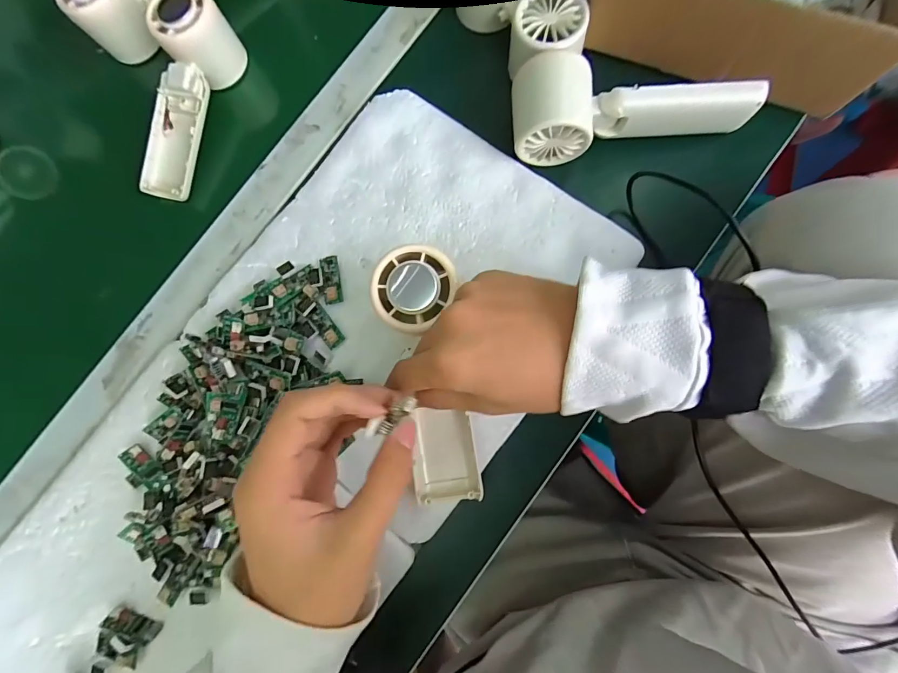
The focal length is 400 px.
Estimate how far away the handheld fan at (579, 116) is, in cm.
28.7
